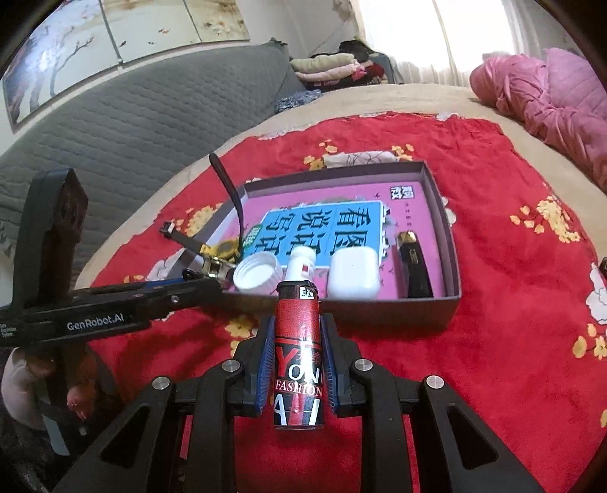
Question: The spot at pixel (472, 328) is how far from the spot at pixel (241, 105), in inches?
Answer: Estimated: 52.7 inches.

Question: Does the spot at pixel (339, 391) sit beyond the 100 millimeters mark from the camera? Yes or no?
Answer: no

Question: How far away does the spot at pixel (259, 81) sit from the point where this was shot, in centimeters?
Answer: Close to 112.9 centimeters.

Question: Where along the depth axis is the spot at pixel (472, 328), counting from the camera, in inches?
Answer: I'd estimate 5.5 inches.

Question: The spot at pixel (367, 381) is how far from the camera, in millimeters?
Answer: Looks like 68 millimeters.

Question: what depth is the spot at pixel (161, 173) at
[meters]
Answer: Depth: 0.732 meters.

